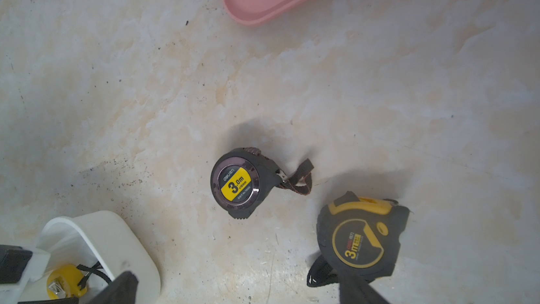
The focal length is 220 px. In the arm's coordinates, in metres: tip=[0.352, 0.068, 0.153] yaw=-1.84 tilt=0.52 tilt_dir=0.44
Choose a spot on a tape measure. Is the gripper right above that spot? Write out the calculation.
Tape measure: at (361, 225)
Where the gripper would land: (288, 192)
Error right in the image ≈ 0.063 m
Error up in the image ≈ -0.011 m
Image right, in the arm's axes = (cos(yaw), sin(yaw)) = (cos(-1.84), sin(-1.84)) = (-0.266, -0.964)
Image up, in the arm's axes = (-sin(yaw), cos(yaw)) = (0.964, -0.266)
Move = error right × image right + error up × image up = 0.063 × (-0.266, -0.964) + (-0.011) × (0.964, -0.266) = (-0.027, -0.058) m
New position = tip + move = (0.352, 0.068) + (-0.027, -0.058) = (0.325, 0.010) m
Length of the move = √((-0.027)² + (-0.058)²) = 0.064 m
Lined up (within 0.02 m)? 0.064 ≥ 0.02, so no
